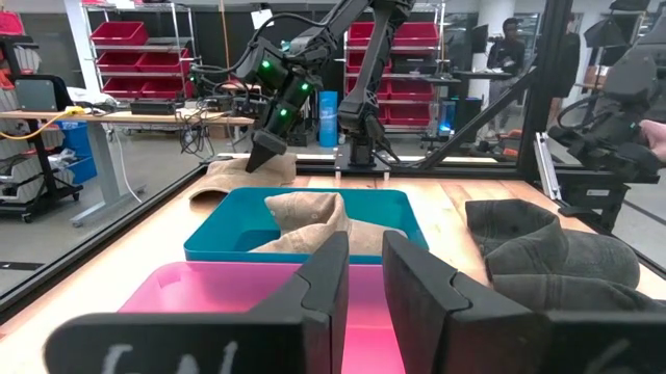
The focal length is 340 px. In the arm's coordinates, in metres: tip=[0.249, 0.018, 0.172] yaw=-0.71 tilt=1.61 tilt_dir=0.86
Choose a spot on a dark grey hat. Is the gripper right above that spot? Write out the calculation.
Dark grey hat: at (526, 244)
Where the gripper would land: below the image
Gap right in the image ≈ 0.206 m
Gap up in the image ≈ 0.244 m
Image right, in the arm's axes = (cos(yaw), sin(yaw)) = (cos(-0.71), sin(-0.71)) = (0.758, -0.652)
Image up, in the arm's axes = (-sin(yaw), cos(yaw)) = (0.652, 0.758)
Move = gap right × image right + gap up × image up = 0.206 × (0.758, -0.652) + 0.244 × (0.652, 0.758) = (0.315, 0.051) m
New position = tip + move = (0.249, 0.018) + (0.315, 0.051) = (0.564, 0.069) m
Distance to move = √(0.315² + 0.051²) = 0.319 m
Lined up (within 0.02 m)? 0.319 ≥ 0.02, so no
